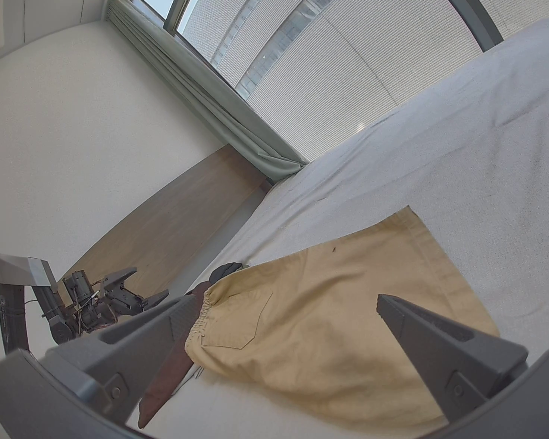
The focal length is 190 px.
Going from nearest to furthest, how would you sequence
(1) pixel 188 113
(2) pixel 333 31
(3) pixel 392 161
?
(3) pixel 392 161 → (2) pixel 333 31 → (1) pixel 188 113

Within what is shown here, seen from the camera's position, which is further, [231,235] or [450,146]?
[231,235]

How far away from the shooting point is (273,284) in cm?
34.8

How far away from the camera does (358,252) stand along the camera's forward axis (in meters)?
0.267

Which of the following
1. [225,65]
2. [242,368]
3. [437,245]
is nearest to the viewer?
[437,245]

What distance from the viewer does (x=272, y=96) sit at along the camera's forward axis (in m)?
1.075

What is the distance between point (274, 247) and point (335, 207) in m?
0.204

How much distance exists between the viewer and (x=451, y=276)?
140mm

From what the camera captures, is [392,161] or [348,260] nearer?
[348,260]

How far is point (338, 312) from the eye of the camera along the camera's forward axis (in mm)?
214

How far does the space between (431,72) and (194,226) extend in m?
1.485

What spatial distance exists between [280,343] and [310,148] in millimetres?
1174

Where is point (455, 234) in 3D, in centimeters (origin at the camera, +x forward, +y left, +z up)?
(17.0, -20.8, -2.2)

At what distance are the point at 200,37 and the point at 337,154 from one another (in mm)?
1371

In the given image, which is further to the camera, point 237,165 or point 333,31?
point 237,165

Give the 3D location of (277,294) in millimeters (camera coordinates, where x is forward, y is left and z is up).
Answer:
(317, -4, -126)

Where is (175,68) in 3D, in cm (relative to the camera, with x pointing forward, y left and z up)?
(103.6, 71.8, 103.9)

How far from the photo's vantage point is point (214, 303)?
42.5cm

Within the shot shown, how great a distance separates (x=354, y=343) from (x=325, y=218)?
0.330 m

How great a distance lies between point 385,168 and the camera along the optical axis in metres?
0.412

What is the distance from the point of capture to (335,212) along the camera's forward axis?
444 mm

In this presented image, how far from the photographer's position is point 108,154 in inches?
34.29

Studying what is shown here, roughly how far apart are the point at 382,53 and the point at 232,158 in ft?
3.710
